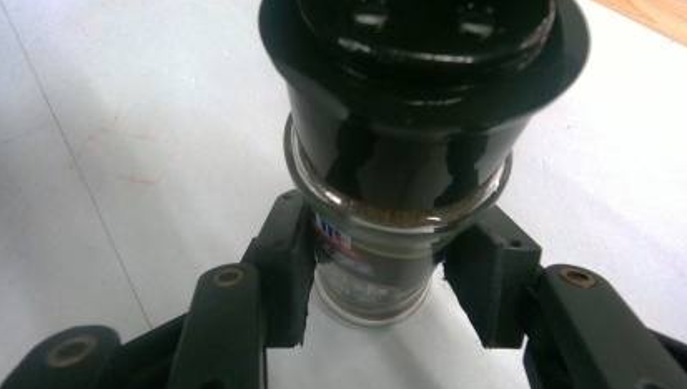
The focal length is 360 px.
depth to the spot at pixel [22, 72]: 7.5 inches.
depth to the spot at pixel [167, 200]: 5.9 inches.
depth to the spot at pixel [646, 283]: 5.2 inches.
depth to the spot at pixel [120, 285]: 5.1 inches.
depth to the spot at pixel [493, 305]: 2.7 inches.
depth to the spot at pixel [659, 49]: 7.8 inches.
